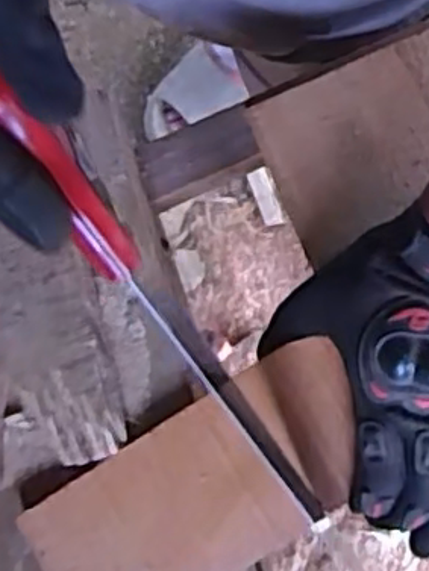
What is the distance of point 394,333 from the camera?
44.6 centimetres

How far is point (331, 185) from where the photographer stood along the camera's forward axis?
508 mm

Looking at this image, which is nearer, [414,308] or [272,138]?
[414,308]

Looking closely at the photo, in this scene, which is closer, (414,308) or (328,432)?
(414,308)

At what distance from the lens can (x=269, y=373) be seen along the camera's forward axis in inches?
19.74

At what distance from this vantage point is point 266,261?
124.8 centimetres

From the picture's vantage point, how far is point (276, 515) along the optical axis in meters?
0.503

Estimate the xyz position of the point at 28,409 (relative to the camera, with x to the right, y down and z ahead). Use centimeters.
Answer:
(-10.4, 6.8, 51.5)

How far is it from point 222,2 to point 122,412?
278 mm

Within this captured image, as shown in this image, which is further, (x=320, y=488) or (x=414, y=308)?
(x=320, y=488)

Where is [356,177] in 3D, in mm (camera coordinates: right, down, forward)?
(85, -64, 506)

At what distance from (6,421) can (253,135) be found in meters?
0.218

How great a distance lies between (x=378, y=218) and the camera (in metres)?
0.505

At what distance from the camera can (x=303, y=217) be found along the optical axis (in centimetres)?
51.2

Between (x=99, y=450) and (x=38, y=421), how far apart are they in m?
0.038

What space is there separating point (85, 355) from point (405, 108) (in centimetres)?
23.4

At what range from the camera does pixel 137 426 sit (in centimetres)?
51.9

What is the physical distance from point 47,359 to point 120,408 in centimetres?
5.0

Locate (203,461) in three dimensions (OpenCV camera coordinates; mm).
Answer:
(-5, 96, 505)

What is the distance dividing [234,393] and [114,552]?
0.110m

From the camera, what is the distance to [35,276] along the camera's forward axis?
503mm
